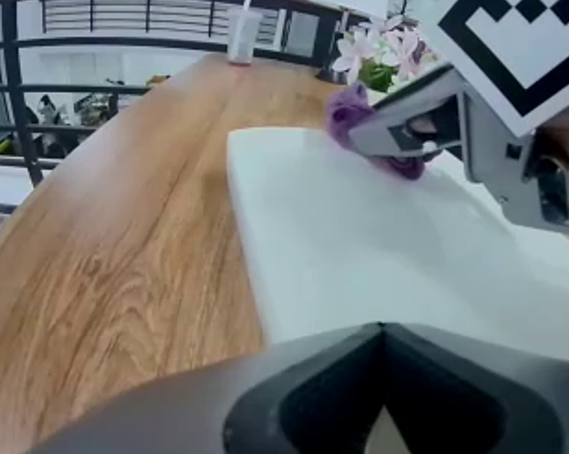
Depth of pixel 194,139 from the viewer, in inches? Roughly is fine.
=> Roughly 14 inches from the viewpoint.
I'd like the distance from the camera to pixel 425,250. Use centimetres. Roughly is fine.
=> It's about 15 centimetres away.
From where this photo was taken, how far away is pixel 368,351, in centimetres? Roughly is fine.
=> The camera is 10 centimetres from pixel 368,351.
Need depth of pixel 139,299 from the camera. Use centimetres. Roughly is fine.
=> Depth: 19 centimetres.
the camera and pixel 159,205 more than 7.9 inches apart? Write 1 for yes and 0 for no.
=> 1
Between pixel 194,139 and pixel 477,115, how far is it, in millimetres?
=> About 332 millimetres, straight-line.
